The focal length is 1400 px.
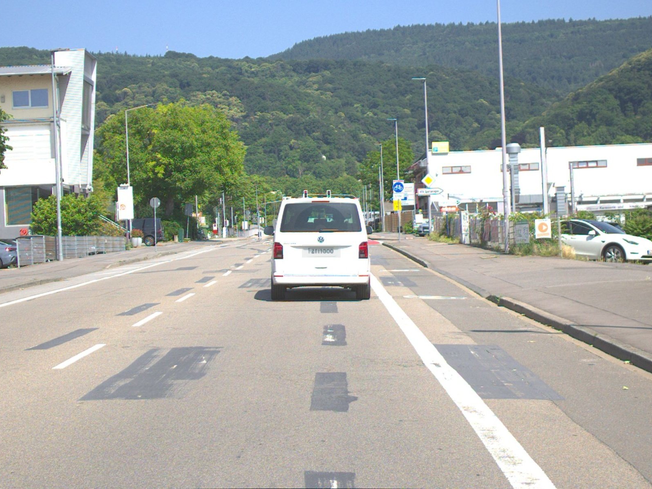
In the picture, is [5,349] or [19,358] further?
[5,349]

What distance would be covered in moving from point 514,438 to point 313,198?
16.3 metres

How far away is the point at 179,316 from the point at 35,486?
1480cm

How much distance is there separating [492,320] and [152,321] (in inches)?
208

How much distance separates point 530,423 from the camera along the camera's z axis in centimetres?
1051

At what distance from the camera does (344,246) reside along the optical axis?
83.9ft

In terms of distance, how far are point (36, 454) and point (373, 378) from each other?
16.7 ft

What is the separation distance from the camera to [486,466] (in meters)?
8.66

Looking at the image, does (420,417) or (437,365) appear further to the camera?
(437,365)

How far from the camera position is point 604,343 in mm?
16579

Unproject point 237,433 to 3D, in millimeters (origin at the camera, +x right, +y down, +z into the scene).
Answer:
(-628, 1341, 9945)

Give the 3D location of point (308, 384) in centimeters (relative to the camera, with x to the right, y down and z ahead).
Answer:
(-17, 132, 1331)

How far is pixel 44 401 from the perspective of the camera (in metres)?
12.0

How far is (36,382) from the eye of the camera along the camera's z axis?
45.0ft

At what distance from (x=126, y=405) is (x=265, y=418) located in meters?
1.49

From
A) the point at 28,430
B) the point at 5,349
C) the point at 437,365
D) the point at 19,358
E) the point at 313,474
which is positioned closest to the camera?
the point at 313,474

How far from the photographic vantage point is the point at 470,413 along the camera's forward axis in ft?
35.8

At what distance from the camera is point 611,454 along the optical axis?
925 centimetres

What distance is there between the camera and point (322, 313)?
23167 millimetres

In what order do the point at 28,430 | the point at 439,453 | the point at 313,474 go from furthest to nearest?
1. the point at 28,430
2. the point at 439,453
3. the point at 313,474

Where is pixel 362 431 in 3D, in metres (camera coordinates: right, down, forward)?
(0.26, 1.34, 10.03)

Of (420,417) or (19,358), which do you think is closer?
(420,417)

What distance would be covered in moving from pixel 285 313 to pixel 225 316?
102 cm
